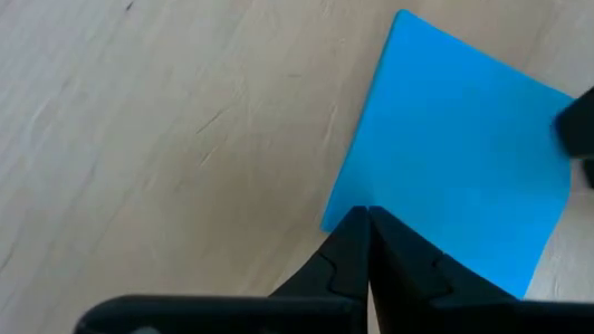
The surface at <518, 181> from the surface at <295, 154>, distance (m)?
It's about 0.079 m.

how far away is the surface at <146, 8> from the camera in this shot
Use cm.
I'd estimate 9.5 cm.

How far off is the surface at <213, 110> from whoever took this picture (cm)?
9.9 cm.

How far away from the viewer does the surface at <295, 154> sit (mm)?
It's 104 mm away.

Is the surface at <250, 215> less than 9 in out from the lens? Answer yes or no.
yes

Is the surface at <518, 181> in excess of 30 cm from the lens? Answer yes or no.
no

